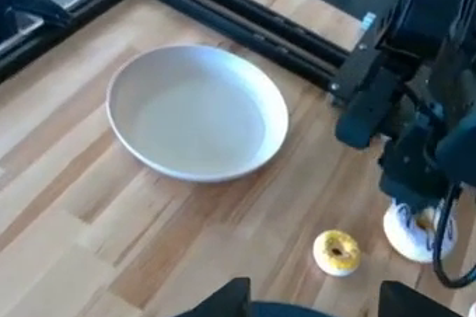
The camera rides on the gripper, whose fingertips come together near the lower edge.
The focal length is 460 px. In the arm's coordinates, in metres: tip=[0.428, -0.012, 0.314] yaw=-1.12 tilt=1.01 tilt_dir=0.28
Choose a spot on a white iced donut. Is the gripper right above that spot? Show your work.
White iced donut: pixel (409, 227)
Going straight down, the gripper lands: below the image
Gap right in the image ≈ 0.202 m
Gap up in the image ≈ 0.245 m
Image right, in the arm's axes = (cos(yaw), sin(yaw)) = (cos(-1.12), sin(-1.12)) = (0.436, -0.900)
Image up, in the arm's axes = (-sin(yaw), cos(yaw)) = (0.900, 0.436)
Move = gap right × image right + gap up × image up = 0.202 × (0.436, -0.900) + 0.245 × (0.900, 0.436) = (0.309, -0.075) m
Goal = tip + move = (0.428, -0.012) + (0.309, -0.075) = (0.737, -0.087) m
Length of the move = √(0.309² + (-0.075)²) = 0.318 m
Lined up (within 0.02 m)? 0.318 ≥ 0.02, so no
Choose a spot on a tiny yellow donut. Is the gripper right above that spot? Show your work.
Tiny yellow donut: pixel (338, 253)
Going straight down, the gripper lands: below the image
Gap right in the image ≈ 0.126 m
Gap up in the image ≈ 0.215 m
Image right, in the arm's axes = (cos(yaw), sin(yaw)) = (cos(-1.12), sin(-1.12)) = (0.436, -0.900)
Image up, in the arm's axes = (-sin(yaw), cos(yaw)) = (0.900, 0.436)
Move = gap right × image right + gap up × image up = 0.126 × (0.436, -0.900) + 0.215 × (0.900, 0.436) = (0.248, -0.020) m
Goal = tip + move = (0.428, -0.012) + (0.248, -0.020) = (0.676, -0.032) m
Length of the move = √(0.248² + (-0.020)²) = 0.249 m
Lined up (within 0.02 m)? 0.249 ≥ 0.02, so no
